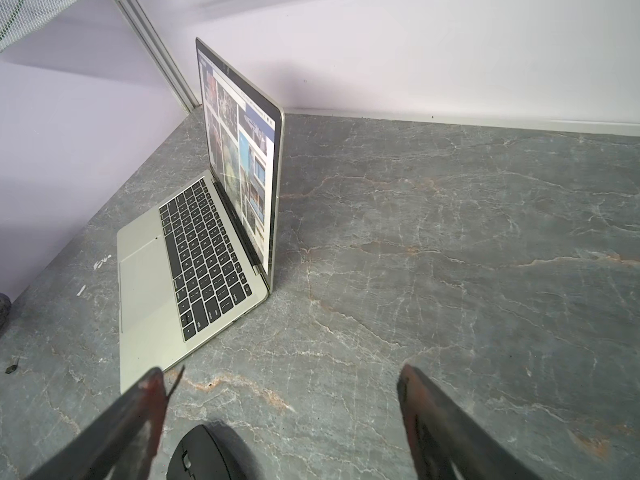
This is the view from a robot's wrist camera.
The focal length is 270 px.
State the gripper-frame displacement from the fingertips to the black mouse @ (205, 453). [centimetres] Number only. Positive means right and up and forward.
(-7.1, -19.6, 7.6)
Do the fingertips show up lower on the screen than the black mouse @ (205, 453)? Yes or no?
No
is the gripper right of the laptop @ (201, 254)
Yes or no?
Yes
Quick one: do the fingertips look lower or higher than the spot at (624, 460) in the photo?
Higher
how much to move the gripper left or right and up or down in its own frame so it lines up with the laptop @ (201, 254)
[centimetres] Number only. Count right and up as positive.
(-12.4, -13.1)
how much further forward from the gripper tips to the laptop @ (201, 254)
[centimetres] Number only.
29.6
